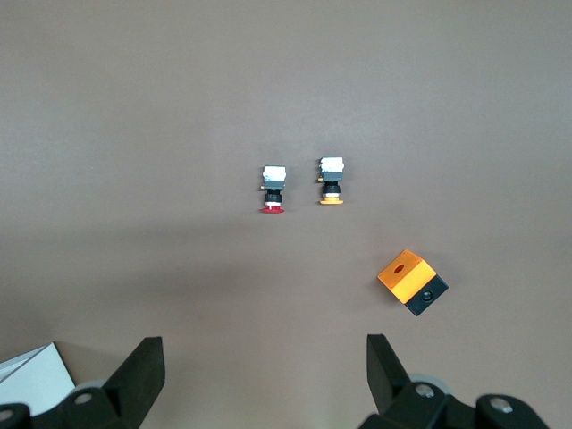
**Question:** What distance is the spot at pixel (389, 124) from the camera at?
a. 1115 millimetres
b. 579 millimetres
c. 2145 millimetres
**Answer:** b

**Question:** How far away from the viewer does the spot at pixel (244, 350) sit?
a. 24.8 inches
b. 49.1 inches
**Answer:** a

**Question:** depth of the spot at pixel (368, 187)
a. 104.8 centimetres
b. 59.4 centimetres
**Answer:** b

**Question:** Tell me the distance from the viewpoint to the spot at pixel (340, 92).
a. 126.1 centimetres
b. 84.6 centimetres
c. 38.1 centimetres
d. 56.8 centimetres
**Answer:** d

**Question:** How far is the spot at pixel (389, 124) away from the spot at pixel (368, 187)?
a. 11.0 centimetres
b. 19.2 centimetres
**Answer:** a

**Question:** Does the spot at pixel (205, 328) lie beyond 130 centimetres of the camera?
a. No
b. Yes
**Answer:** a

